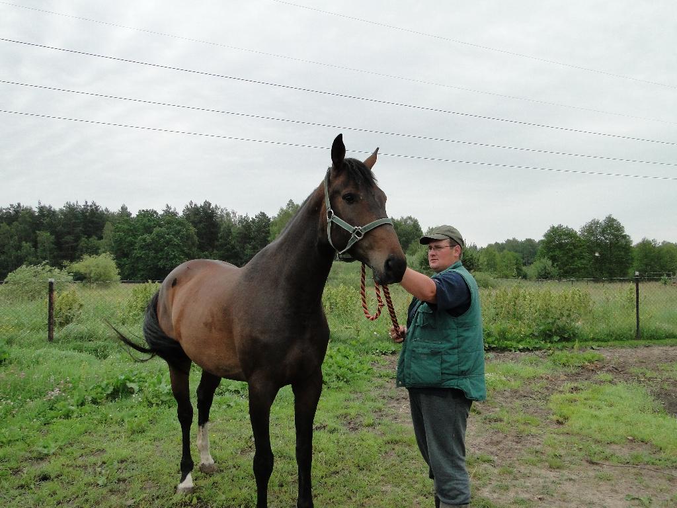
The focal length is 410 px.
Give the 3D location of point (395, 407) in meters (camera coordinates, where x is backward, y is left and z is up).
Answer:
(-5.48, -0.76, -2.04)

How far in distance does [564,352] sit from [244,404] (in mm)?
6649

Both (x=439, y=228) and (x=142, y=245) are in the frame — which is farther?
(x=142, y=245)

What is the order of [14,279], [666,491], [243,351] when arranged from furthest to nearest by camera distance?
[14,279] → [666,491] → [243,351]

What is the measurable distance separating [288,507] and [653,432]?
3.97 metres

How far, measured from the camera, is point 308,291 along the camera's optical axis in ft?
8.34

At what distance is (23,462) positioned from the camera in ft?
12.8

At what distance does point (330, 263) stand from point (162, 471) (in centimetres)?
276

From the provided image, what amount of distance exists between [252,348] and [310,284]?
54 centimetres

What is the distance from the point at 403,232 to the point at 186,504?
32794 millimetres

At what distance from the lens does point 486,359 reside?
8242 millimetres

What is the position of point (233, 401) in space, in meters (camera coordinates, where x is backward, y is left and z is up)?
(-5.47, 1.40, -1.95)

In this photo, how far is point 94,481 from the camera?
3.59m

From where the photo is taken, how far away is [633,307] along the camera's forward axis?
37.3ft

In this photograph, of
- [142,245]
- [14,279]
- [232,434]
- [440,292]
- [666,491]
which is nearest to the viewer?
[440,292]

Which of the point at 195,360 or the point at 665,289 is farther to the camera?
the point at 665,289

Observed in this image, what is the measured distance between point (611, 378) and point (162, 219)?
38260mm

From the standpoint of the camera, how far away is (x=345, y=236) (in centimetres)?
219

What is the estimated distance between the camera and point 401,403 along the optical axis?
568cm

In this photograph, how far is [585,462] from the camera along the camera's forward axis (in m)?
3.87

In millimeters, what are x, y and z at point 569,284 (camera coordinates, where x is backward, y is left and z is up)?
(-12211, -6841, -891)

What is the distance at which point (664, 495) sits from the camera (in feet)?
10.7

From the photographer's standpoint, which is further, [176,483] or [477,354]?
[176,483]
